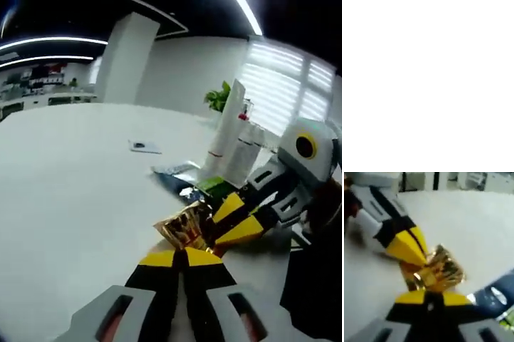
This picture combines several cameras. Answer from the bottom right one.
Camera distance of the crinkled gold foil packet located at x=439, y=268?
about 14.7 cm
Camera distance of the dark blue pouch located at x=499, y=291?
about 13.6 cm
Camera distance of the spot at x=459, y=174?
about 312.2 cm
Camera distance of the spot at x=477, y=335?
about 5.4 cm
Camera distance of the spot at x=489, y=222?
about 27.0 cm
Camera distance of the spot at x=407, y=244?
about 14.1 cm
